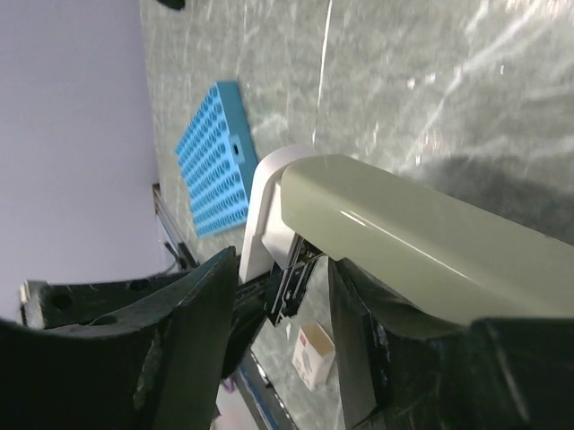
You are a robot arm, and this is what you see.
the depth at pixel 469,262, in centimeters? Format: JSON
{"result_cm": 9}

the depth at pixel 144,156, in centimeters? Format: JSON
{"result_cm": 73}

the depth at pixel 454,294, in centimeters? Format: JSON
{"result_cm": 9}

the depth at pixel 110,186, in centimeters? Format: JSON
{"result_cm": 73}

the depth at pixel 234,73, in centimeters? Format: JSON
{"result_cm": 32}

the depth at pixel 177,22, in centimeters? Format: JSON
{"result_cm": 42}

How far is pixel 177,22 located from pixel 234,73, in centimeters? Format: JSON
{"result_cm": 17}

